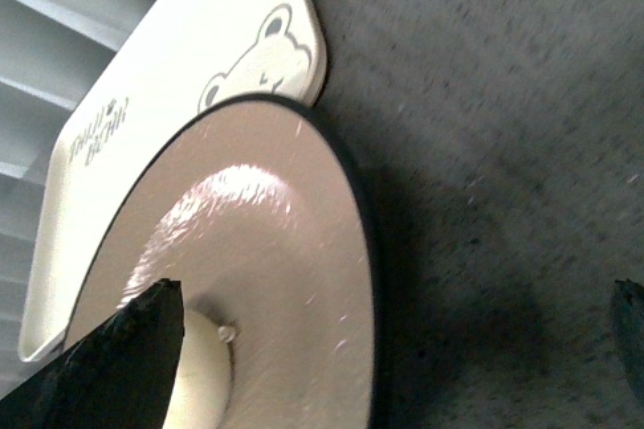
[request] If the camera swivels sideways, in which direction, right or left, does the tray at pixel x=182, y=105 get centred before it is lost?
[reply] Left
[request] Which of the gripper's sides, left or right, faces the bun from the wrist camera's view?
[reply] Left
